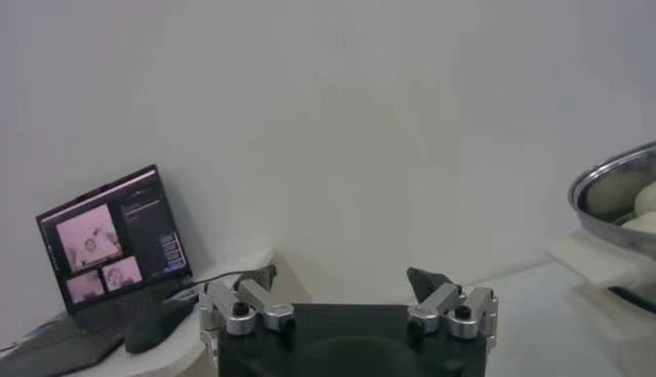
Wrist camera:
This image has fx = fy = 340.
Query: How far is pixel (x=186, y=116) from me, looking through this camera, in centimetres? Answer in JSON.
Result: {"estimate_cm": 71.4}
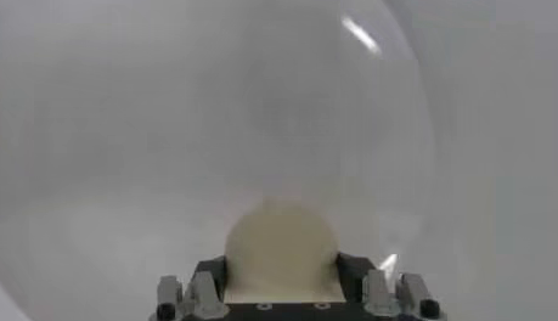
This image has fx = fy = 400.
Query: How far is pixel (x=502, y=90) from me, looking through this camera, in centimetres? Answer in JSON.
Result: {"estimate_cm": 35.4}
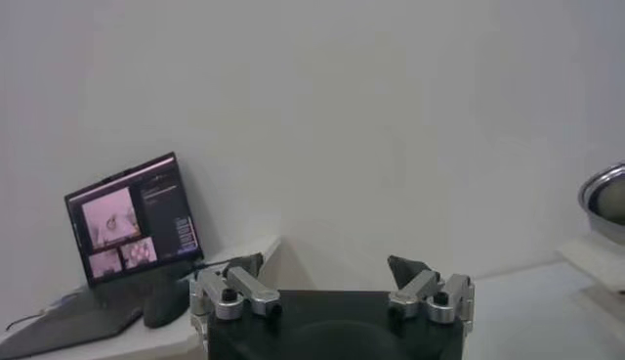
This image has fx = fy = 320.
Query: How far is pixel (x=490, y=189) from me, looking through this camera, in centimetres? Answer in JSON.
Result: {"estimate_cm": 62.1}
